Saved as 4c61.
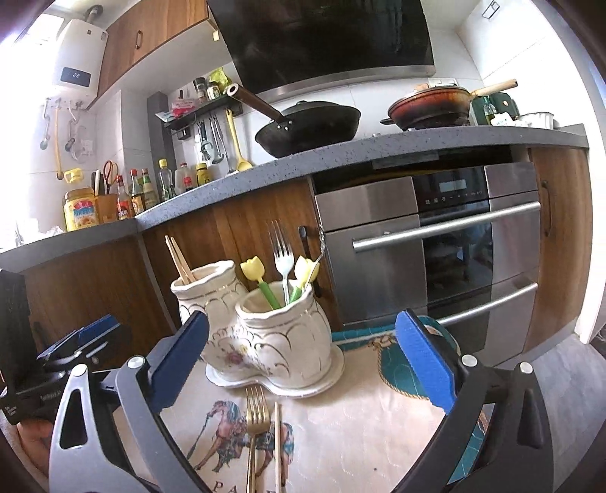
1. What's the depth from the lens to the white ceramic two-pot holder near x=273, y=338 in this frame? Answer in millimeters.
Maybe 194 millimeters.
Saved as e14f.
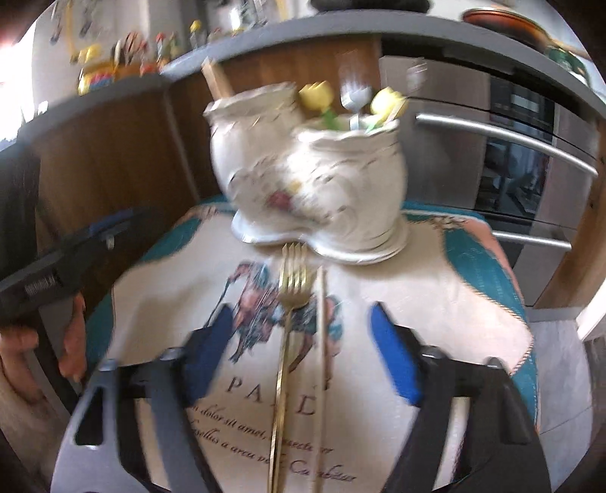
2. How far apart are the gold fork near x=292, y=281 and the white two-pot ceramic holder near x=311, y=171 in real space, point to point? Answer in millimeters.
About 95 millimeters.
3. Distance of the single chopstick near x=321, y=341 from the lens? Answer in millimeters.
The camera is 150 millimeters from the single chopstick near x=321, y=341.
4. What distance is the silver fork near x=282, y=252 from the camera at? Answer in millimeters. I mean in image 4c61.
Looks like 285 millimeters.
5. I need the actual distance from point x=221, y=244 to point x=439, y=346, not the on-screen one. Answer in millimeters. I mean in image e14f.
~238 millimeters
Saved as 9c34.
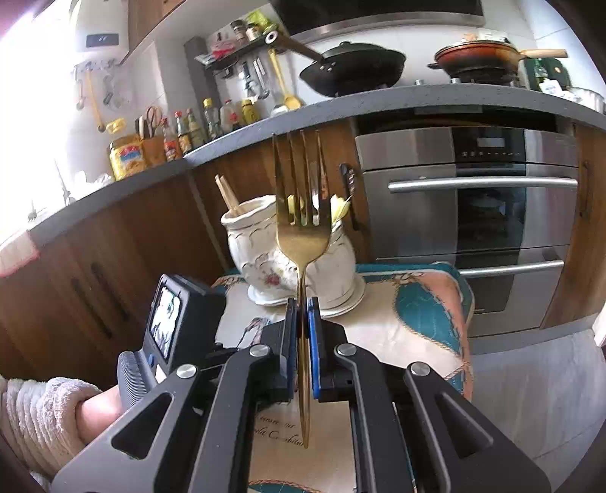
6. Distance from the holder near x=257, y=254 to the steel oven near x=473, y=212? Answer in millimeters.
Close to 446 millimeters.
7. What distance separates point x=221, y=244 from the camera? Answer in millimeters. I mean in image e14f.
It's roughly 259 millimeters from the lens.
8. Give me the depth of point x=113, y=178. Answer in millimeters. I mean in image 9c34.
Maybe 704 millimeters.
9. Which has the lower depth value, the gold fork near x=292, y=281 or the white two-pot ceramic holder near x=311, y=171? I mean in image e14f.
The white two-pot ceramic holder, it seems.
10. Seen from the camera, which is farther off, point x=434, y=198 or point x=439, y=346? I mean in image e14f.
Probably point x=434, y=198.
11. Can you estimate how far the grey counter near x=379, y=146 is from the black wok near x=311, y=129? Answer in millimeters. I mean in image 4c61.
Just about 284 millimeters.
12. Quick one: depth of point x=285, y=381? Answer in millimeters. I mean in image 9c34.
Close to 66 millimeters.
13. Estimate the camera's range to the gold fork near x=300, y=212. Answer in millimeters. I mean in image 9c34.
Looks like 136 millimeters.
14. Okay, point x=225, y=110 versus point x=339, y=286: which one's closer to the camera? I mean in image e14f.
Looks like point x=225, y=110.
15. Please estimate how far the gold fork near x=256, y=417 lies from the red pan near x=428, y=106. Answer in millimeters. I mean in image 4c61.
Approximately 802 millimeters.
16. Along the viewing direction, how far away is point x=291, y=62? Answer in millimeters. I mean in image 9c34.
808 millimeters, roughly.
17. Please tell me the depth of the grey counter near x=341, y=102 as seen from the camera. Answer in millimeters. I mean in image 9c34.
I'd estimate 369 millimeters.
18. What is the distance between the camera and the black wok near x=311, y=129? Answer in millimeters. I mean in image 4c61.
590 millimeters or so.
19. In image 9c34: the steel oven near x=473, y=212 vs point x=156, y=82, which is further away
I think point x=156, y=82.
